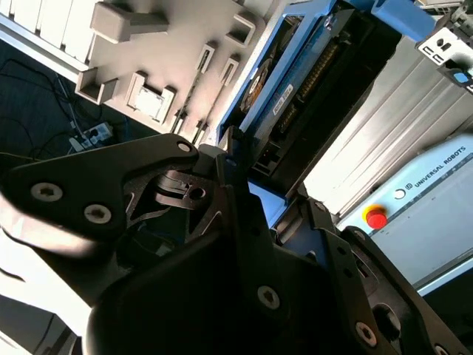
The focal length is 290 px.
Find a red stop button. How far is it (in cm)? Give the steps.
Position in the image: (377, 220)
Edge pixels: (366, 218), (386, 218)
Apparent size = 386 - 366 = 20 px
Physical size: about 3.0 cm
Distance from the camera = focal length * physical size / apparent size = 290 * 3.0 / 20 = 43.5 cm
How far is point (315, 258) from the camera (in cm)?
9.9
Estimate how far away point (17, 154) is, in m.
1.432
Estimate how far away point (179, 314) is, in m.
0.061
